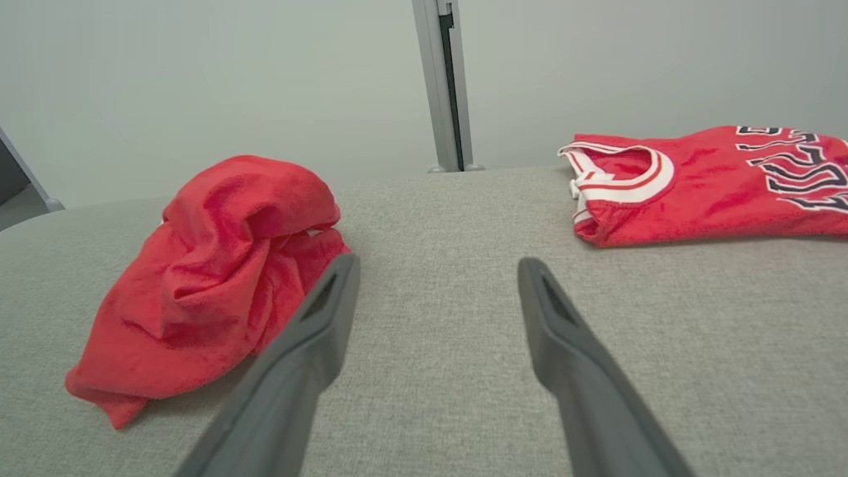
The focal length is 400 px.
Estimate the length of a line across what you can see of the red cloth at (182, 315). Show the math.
Real span ≈ 17.0 cm
Edges: (102, 408), (308, 170)
Span in pixels = √((308 - 102)² + (408 - 170)²) = 315 px
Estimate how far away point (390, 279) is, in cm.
27.8
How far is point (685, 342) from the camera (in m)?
0.21
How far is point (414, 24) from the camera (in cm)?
60.0
